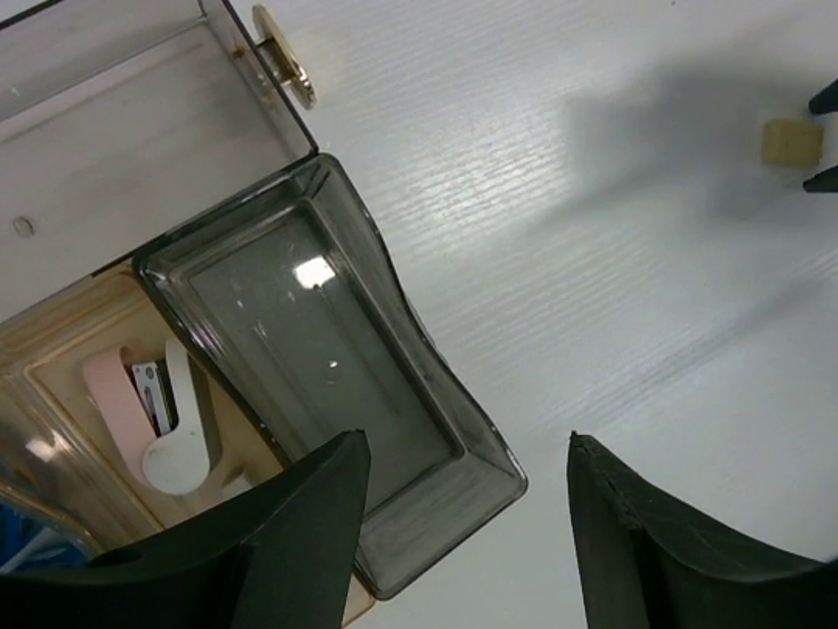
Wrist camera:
Query: Based on this wrist cam shot, is the beige eraser at pixel 792,140 left of where the TCP is now? Yes or no?
Result: No
Query: find the forward offset of the beige eraser at pixel 792,140 from the fingertips along the tool axis
(in cm)
Result: Approx. 24.6 cm
